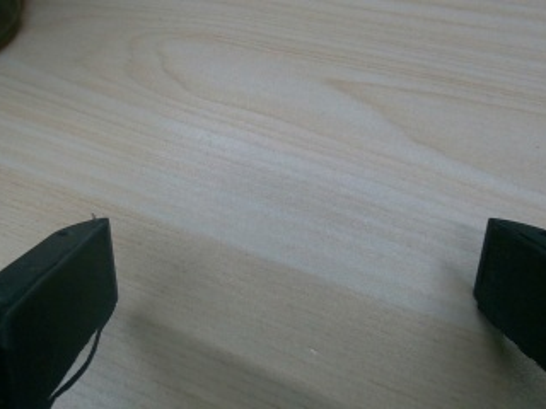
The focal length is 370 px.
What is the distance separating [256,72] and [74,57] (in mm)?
79

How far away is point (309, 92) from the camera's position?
135mm

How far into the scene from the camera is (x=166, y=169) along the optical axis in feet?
0.407

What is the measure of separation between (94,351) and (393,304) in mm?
82

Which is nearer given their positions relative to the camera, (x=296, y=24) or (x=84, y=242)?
(x=84, y=242)

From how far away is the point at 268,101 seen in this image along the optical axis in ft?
0.441

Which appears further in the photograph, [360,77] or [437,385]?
[360,77]

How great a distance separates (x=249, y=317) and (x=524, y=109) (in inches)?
4.46

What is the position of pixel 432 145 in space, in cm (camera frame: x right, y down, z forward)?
(5.2, -1.9, 12.2)

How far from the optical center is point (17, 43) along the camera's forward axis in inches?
6.22

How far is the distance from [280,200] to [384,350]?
5.1 cm

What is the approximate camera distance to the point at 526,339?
0.245ft

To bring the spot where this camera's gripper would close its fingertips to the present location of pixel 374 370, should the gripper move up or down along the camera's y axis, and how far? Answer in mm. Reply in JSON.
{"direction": "down", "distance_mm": 35}

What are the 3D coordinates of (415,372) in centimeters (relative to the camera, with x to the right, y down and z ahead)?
(3.5, 4.2, 9.3)

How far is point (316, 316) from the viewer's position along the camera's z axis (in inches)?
3.96

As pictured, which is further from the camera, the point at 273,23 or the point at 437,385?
the point at 273,23

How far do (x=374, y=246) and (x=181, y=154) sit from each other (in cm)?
7.0

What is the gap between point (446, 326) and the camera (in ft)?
0.321

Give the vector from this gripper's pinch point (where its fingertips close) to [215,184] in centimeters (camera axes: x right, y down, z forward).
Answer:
(-2.4, -1.3, 0.8)

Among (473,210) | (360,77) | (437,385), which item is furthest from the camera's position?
(360,77)

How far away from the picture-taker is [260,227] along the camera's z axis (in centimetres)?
11.3

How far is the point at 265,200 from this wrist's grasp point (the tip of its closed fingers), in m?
0.012

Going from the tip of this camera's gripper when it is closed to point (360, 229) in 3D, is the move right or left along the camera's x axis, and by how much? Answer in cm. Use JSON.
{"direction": "right", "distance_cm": 2.1}

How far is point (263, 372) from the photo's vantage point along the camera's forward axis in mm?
95

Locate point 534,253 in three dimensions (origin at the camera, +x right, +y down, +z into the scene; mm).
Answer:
(49, 9, 71)

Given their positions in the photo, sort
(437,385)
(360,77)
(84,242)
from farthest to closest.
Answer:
(360,77) > (437,385) > (84,242)
